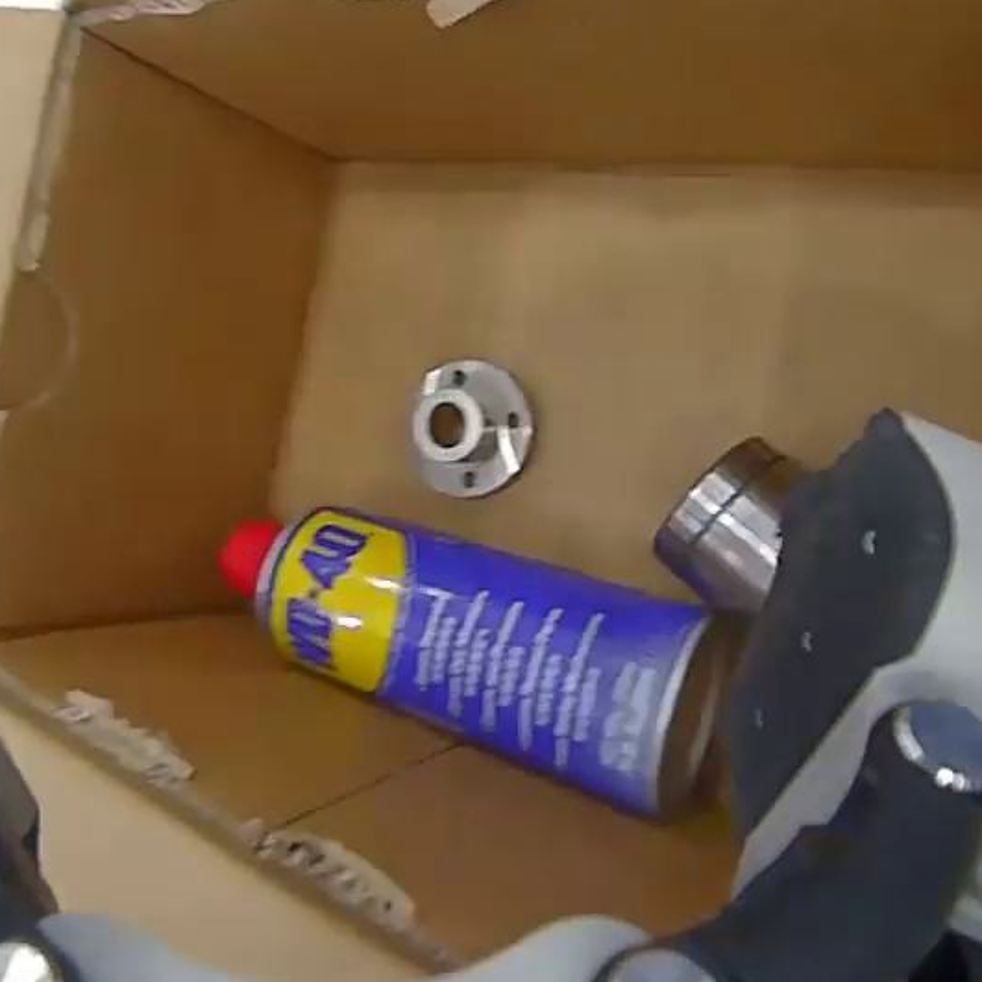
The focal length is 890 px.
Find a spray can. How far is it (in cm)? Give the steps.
Pixel: (498, 666)
Edges: (444, 731), (494, 549)
Apparent size = √((494 − 444)² + (731 − 549)²) = 189 px
Physical size ≈ 6.4 cm
Distance = focal length × physical size ÷ apparent size = 890 × 6.4 ÷ 189 = 30.1 cm
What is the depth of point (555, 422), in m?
0.350
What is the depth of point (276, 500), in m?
0.427
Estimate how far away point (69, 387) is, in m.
0.327
